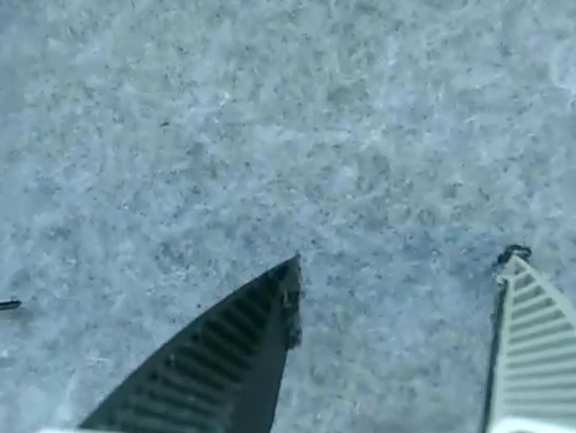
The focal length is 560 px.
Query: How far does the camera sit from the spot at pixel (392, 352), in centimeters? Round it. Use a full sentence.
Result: The camera is separated from the spot at pixel (392, 352) by 13cm.
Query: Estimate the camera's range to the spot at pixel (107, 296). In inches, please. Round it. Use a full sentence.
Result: Seen from the camera, the spot at pixel (107, 296) lies at a depth of 6in.
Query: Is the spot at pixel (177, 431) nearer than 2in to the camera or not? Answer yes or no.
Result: no
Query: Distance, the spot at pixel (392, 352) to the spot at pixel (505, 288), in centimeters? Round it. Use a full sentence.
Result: Going straight from the spot at pixel (392, 352) to the spot at pixel (505, 288) covers 3cm.
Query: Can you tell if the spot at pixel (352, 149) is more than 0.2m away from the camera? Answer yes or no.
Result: no
